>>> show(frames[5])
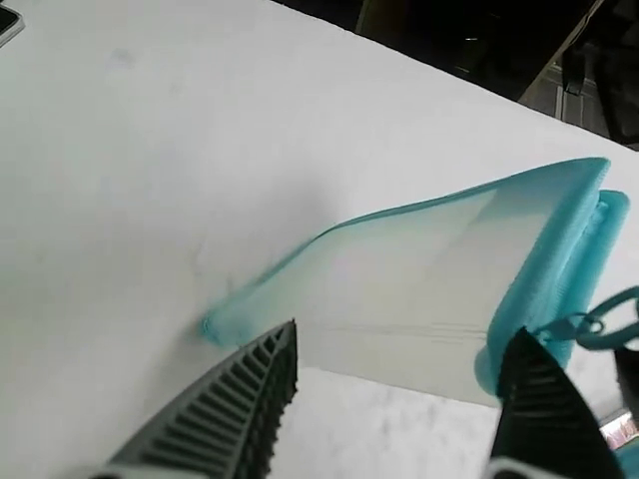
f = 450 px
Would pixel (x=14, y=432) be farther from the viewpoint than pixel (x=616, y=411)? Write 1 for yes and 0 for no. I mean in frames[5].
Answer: 0
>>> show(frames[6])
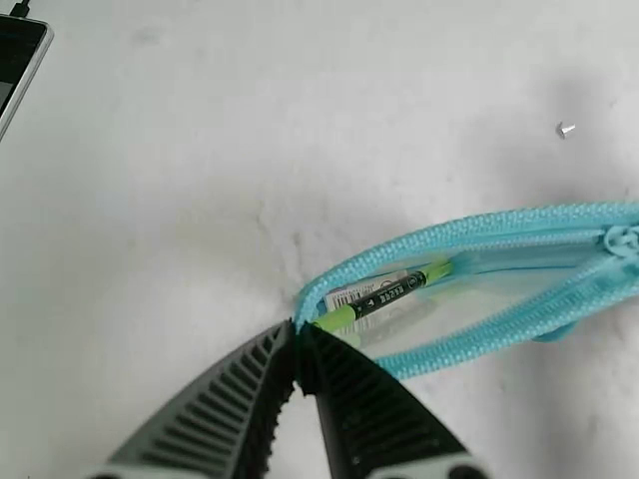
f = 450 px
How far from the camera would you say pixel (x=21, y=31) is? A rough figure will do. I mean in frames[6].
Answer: about 36 cm
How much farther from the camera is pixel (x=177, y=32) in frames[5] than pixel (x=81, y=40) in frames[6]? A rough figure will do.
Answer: 10 cm
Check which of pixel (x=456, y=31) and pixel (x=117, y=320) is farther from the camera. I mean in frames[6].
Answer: pixel (x=456, y=31)
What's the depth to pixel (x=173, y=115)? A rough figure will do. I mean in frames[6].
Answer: about 33 cm
